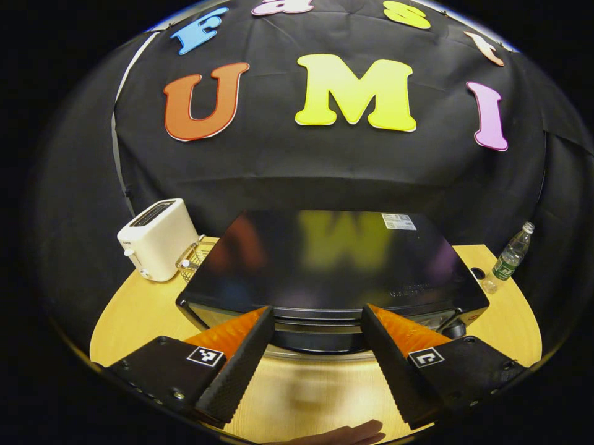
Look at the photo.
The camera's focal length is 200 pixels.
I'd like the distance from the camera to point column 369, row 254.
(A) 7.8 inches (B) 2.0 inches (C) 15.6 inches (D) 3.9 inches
(A)

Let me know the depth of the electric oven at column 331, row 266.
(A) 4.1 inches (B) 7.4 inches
(B)

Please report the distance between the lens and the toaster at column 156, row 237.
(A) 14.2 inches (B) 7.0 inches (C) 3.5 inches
(A)

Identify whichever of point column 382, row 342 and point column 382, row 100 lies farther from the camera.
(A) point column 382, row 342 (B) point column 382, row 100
(B)

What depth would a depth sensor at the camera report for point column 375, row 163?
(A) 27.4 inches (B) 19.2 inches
(B)

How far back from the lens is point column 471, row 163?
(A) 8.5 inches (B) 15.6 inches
(B)

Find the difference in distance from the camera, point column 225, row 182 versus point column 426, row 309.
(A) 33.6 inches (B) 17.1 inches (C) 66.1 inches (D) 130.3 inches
(B)

